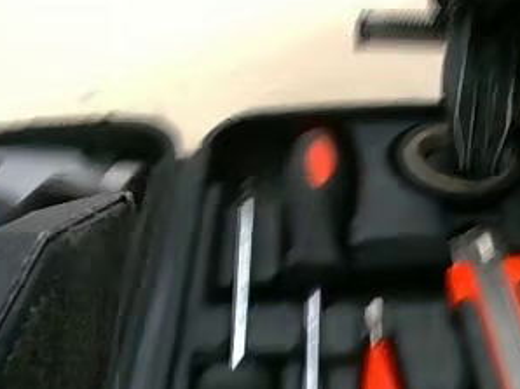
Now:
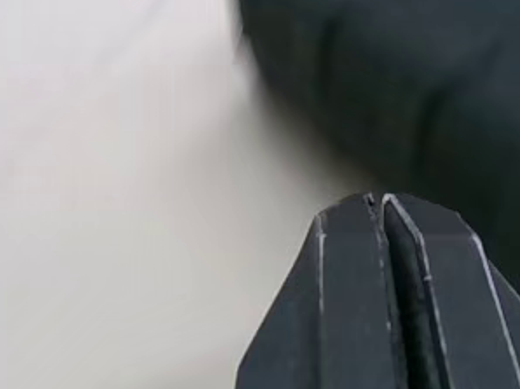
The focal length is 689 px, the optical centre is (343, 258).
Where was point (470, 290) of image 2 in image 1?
on the gripper
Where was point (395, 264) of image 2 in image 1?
on the gripper
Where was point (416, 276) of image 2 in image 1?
on the gripper
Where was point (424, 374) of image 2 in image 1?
on the gripper
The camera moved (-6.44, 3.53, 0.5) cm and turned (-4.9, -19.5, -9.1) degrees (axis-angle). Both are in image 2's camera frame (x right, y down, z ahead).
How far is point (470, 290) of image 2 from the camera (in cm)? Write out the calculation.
Match in image 1: it moves with the camera, so can't triangulate
Depth by eye ≈ 6.8 cm
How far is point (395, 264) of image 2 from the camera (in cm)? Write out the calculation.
Match in image 1: it moves with the camera, so can't triangulate
Depth by eye ≈ 7.6 cm
